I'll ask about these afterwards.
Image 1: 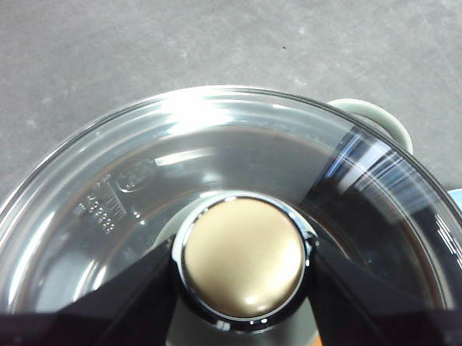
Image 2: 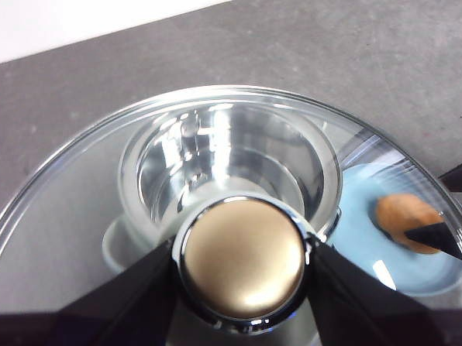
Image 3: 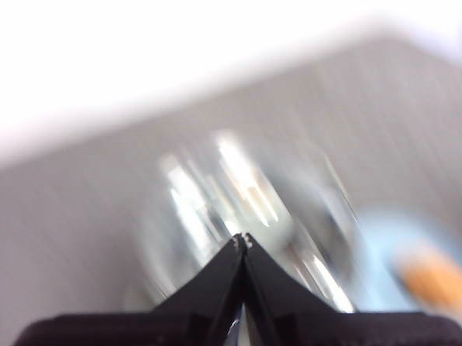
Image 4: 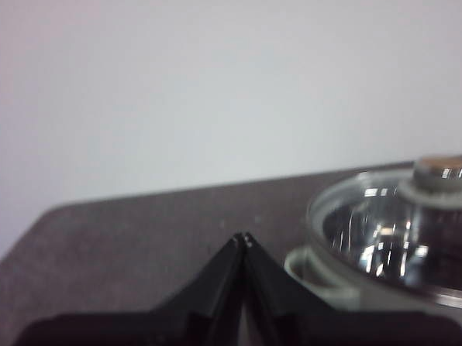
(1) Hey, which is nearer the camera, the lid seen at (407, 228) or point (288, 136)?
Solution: The lid seen at (407, 228) is nearer.
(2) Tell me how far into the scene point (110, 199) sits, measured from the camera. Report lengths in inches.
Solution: It's roughly 32.1 in from the lens.
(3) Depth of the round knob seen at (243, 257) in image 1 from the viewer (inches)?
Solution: The round knob seen at (243, 257) in image 1 sits about 4.2 in away.
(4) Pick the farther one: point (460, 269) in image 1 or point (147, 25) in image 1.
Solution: Point (147, 25) in image 1 is the farther one.
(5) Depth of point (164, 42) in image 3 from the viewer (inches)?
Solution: 30.7 in from the camera.
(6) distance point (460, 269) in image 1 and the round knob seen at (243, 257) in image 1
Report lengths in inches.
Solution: Best guess: 4.2 in.
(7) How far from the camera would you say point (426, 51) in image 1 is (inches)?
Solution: Depth: 17.1 in.
